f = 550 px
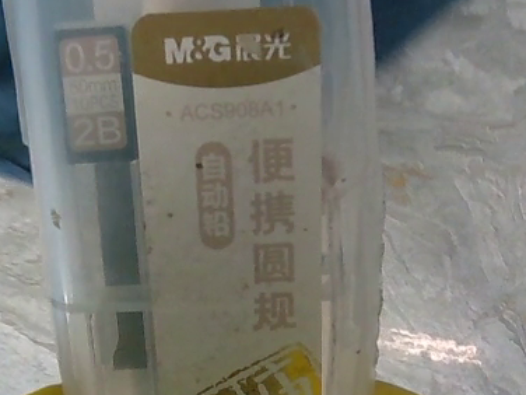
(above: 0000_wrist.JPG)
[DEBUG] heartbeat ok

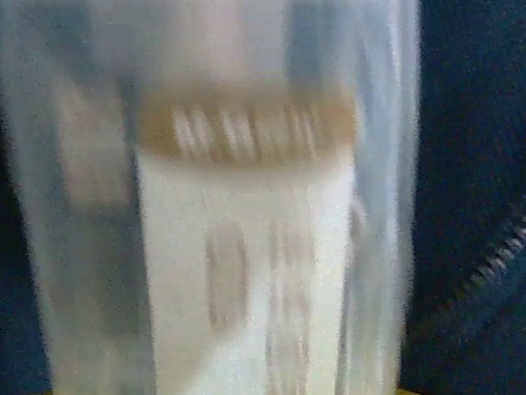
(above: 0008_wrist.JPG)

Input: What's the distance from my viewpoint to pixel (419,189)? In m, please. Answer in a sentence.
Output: Pixel (419,189) sits about 0.102m away.
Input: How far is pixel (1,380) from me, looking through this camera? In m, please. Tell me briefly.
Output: Roughly 0.103m.
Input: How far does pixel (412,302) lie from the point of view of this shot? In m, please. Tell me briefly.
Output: Roughly 0.105m from the viewpoint.
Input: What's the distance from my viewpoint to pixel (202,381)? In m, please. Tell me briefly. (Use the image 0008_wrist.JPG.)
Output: Depth: 0.075m.
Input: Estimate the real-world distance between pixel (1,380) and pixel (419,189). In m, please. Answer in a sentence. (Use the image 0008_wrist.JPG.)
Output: My estimate is 0.088m.
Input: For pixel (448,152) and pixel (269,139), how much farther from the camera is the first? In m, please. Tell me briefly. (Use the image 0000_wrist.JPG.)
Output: 0.133m.
